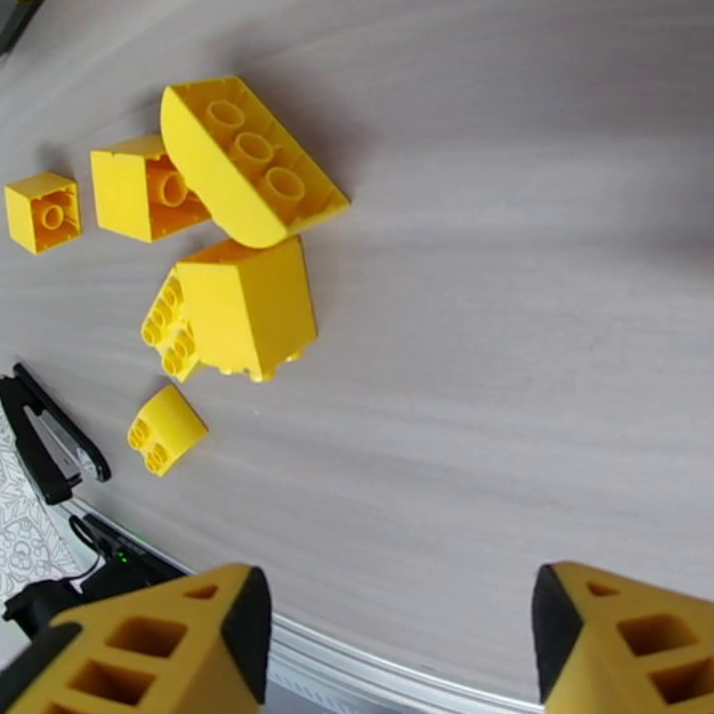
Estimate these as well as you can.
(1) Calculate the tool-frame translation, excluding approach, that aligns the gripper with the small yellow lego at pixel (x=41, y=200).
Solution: Left 19.5 cm, then up 2.8 cm.
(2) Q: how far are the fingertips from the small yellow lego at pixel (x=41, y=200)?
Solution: About 26.9 cm.
